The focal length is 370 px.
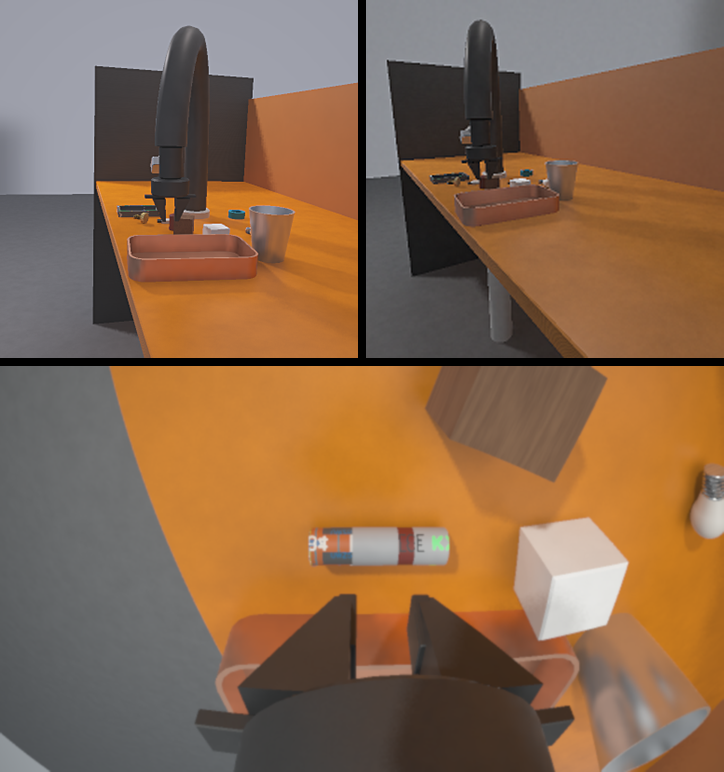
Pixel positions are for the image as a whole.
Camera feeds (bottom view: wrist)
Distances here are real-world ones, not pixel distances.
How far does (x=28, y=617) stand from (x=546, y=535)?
6.477ft

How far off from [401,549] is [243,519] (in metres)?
0.079

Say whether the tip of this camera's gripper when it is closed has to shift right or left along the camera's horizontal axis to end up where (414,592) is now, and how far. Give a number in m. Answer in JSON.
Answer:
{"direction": "right", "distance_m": 0.022}

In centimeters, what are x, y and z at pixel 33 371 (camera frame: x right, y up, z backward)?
(-92.0, 55.6, -61.5)

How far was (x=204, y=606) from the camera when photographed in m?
0.209

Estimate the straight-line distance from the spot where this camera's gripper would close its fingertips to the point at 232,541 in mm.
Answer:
91

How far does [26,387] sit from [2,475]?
36.2 centimetres

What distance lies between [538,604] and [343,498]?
10.9 cm

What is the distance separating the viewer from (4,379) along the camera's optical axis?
0.600 metres

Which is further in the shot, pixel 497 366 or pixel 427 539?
pixel 427 539

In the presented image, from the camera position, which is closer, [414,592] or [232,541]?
[232,541]

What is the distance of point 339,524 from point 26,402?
1184 millimetres

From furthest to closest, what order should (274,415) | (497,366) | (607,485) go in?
(607,485)
(274,415)
(497,366)

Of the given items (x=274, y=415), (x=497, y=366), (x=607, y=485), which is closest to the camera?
(x=497, y=366)

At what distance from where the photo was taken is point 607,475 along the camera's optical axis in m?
0.159

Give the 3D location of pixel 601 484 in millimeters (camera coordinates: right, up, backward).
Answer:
(128, 45, -163)

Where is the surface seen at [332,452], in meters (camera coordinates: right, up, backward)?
(-0.013, 0.051, -0.154)

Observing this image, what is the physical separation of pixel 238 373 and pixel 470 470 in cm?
11.2

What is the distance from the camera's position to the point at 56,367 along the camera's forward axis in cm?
62.9

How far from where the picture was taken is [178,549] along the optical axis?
18.2cm

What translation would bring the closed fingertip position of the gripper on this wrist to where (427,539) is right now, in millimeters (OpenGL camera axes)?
(22, 31, -27)

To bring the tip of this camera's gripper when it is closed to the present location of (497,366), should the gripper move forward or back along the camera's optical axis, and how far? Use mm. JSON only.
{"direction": "back", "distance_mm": 47}

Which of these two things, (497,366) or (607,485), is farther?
(607,485)

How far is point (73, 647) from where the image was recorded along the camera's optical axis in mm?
1323

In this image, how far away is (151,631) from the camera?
4.068ft

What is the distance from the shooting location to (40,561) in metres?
1.016

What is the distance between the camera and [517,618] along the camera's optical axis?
0.694ft
